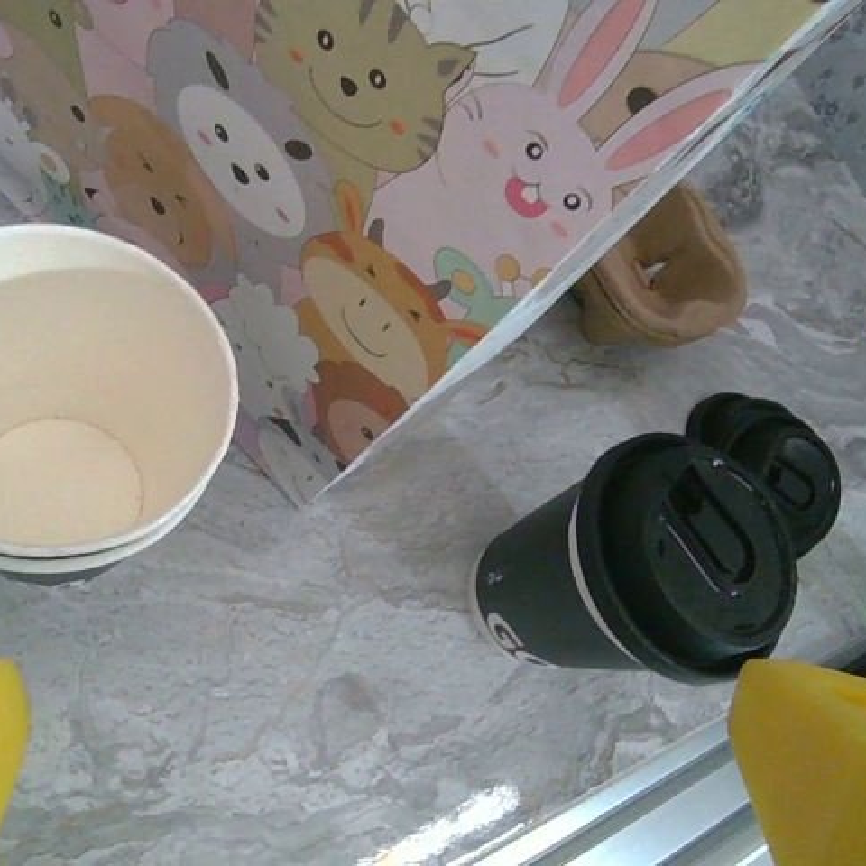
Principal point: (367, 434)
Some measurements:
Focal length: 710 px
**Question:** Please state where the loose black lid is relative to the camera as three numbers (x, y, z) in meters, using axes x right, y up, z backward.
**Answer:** 0.222, -0.015, -0.387

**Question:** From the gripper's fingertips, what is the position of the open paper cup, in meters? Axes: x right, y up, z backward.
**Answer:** -0.120, 0.045, -0.166

